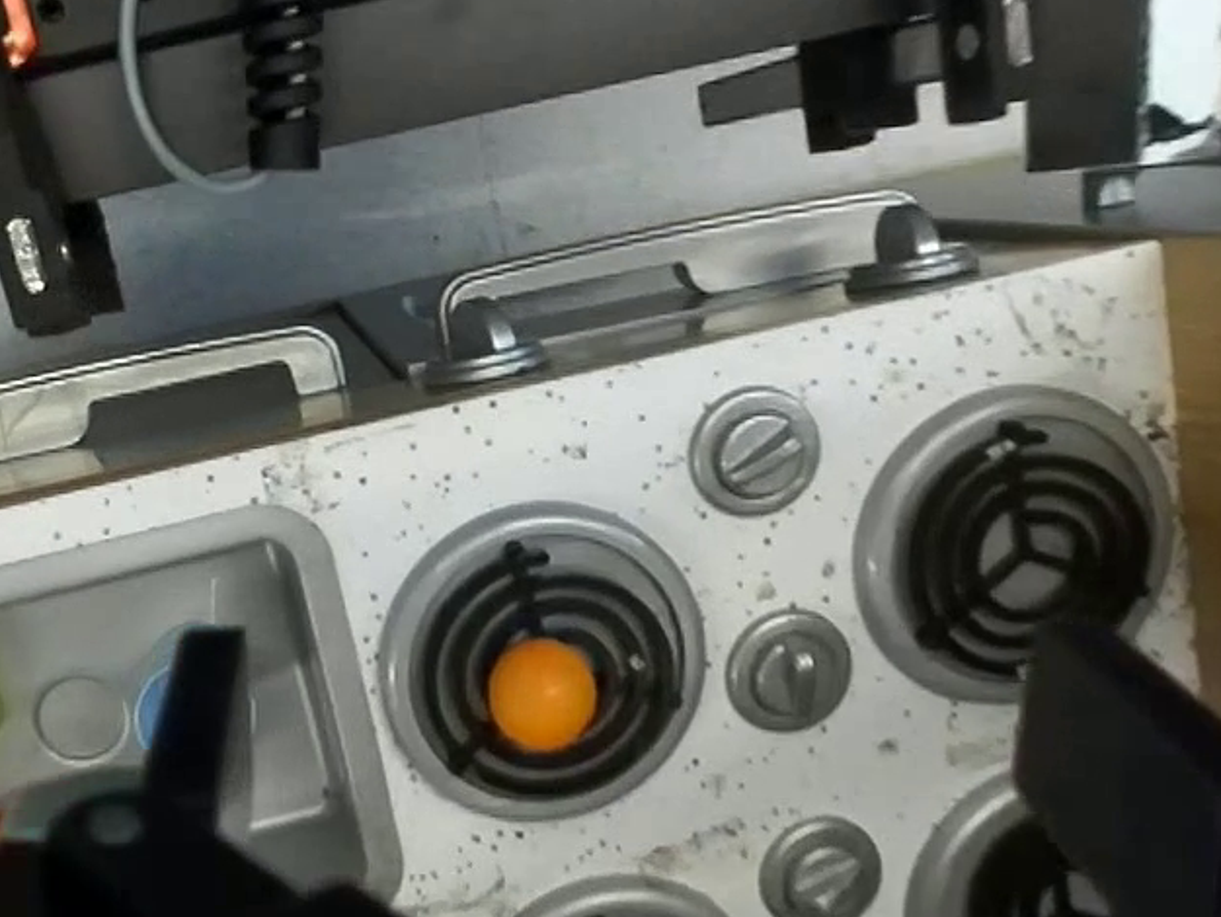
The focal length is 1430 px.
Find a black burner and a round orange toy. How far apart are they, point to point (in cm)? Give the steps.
Black burner: at (1030, 541), depth ≈ 59.1 cm
Round orange toy: at (545, 693), depth ≈ 56.8 cm
Offset in the image plane ≈ 21.2 cm
Depth offset = 59.1 - 56.8 = 2.3 cm
Distance = √(offset in the image plane² + depth offset²) = √(21.2² + 2.3²) = 21.3 cm
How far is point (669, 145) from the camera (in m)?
1.128
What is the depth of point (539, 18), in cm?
40.2
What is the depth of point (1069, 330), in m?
0.582
